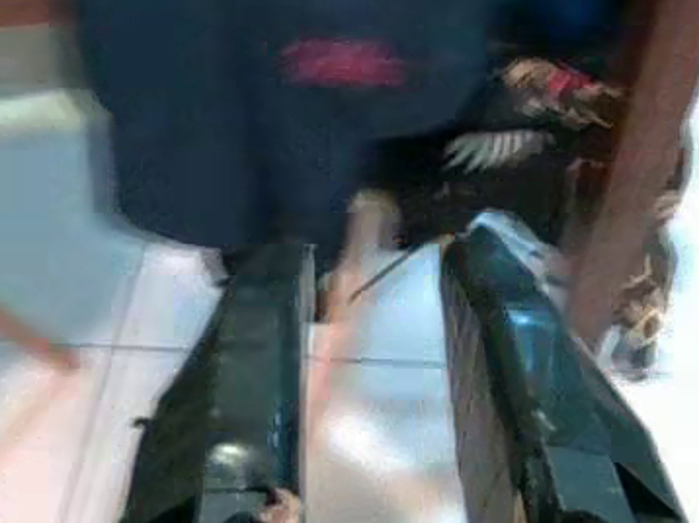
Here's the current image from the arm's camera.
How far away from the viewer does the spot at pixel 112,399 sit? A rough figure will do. ~1003 mm
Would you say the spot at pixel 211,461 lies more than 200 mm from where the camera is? nope
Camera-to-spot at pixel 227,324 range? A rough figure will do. ~81 mm
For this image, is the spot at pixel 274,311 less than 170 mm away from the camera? yep
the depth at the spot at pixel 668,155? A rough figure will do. ~485 mm
